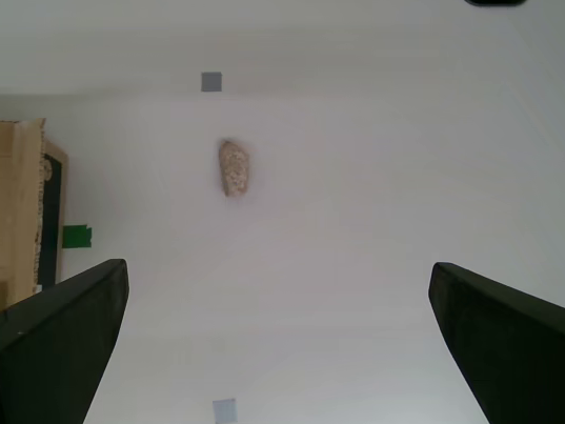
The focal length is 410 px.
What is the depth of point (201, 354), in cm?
45.2
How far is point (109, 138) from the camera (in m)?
0.484
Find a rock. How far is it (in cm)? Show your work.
Position in the image: (234, 159)
Opposite edges: (234, 143), (234, 196)
Apparent size = 196 - 143 = 53 px
Physical size ~ 6.2 cm
Distance = focal length * physical size / apparent size = 410 * 6.2 / 53 = 48.0 cm
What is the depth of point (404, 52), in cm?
52.5
